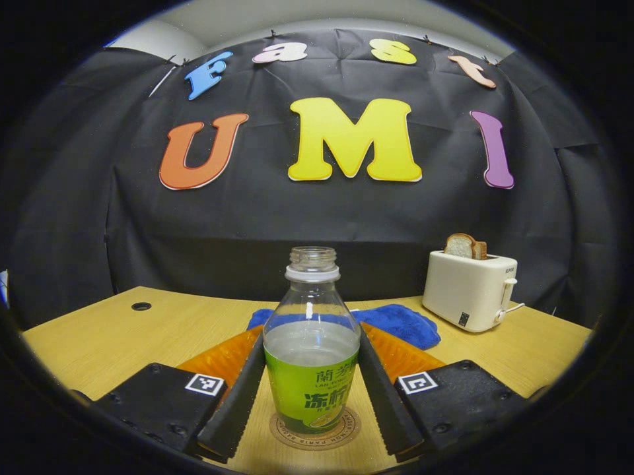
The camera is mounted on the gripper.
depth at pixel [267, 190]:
48.3 centimetres
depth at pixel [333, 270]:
11.9 centimetres
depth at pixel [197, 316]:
36.4 centimetres
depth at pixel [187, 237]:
48.8 centimetres
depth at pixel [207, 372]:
7.1 centimetres
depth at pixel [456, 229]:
47.6 centimetres
